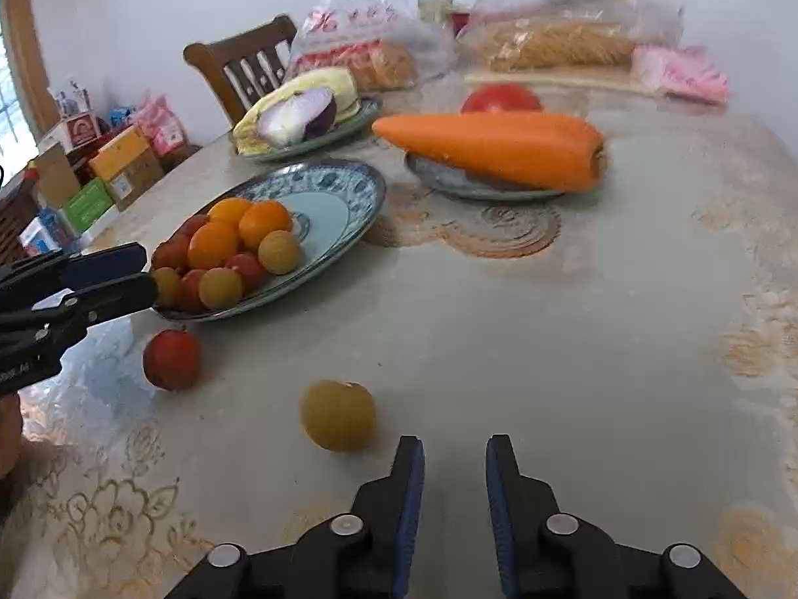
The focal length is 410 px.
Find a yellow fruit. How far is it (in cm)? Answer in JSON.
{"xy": [336, 416], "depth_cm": 13.2}
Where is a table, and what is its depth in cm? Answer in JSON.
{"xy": [587, 330], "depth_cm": 17.1}
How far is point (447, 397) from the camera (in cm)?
15.5
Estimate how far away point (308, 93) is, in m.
0.336
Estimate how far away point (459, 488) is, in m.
0.131
